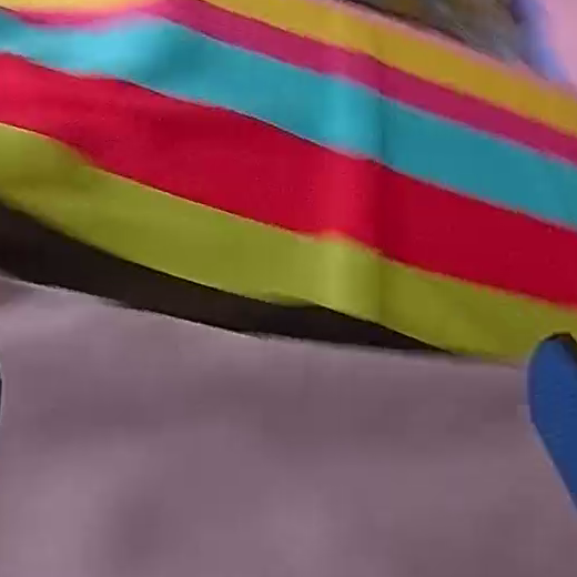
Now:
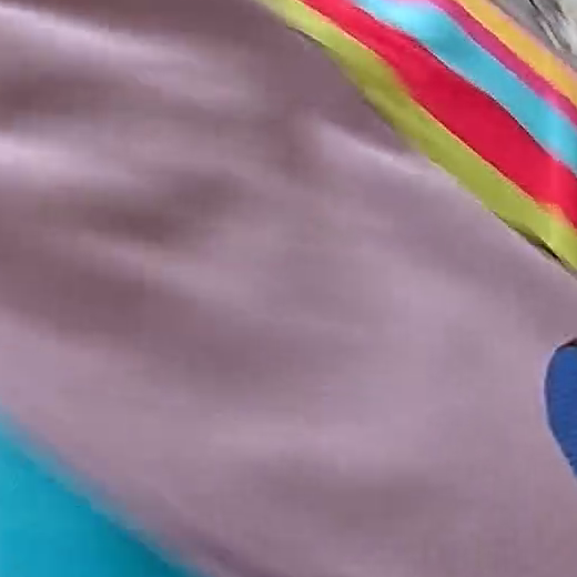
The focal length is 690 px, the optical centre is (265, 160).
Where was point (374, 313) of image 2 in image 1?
out of view
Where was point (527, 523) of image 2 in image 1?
out of view
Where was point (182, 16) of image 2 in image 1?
out of view
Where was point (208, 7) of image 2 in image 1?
out of view
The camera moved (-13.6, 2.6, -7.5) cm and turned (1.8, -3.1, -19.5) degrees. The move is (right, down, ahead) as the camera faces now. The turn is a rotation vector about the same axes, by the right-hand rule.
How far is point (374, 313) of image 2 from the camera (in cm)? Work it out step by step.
In image 1: out of view, so can't triangulate
Depth ≈ 23.1 cm
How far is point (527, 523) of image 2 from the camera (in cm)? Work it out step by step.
In image 1: out of view, so can't triangulate
Depth ≈ 21.2 cm
